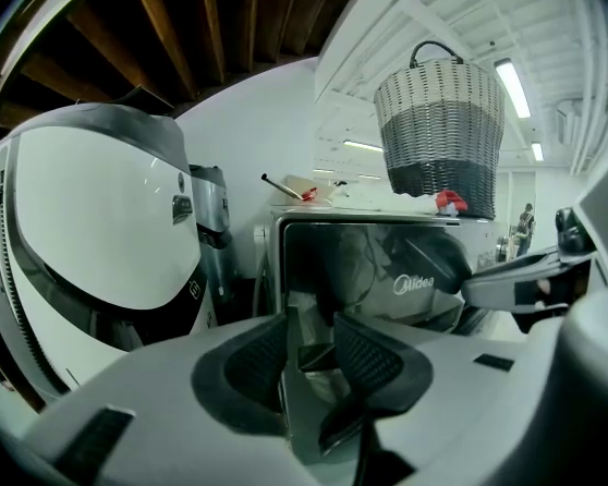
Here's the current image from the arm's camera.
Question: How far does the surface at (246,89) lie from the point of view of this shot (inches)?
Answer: 43.6 inches

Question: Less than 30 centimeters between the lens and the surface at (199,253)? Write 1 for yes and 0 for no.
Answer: 0

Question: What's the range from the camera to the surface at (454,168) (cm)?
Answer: 28.4 centimeters

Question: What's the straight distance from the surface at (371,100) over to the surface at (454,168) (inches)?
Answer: 112.4 inches

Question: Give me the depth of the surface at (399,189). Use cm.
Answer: 42.9 centimeters

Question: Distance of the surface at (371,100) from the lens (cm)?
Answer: 200.6 centimeters

